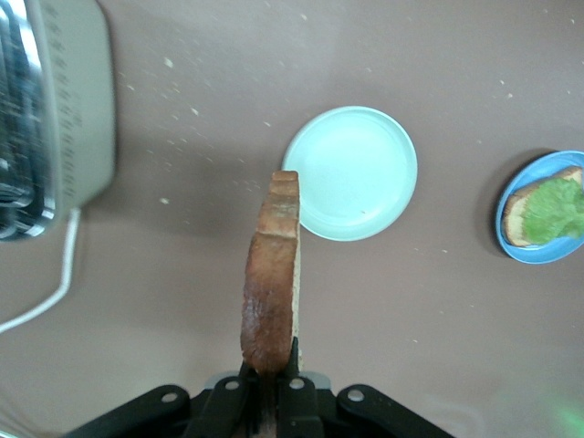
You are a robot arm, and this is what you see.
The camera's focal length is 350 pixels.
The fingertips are thirty-eight centimetres off the table.
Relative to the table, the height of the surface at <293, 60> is zero centimetres.
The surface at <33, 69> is eighteen centimetres above the table.
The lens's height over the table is fifty-one centimetres.
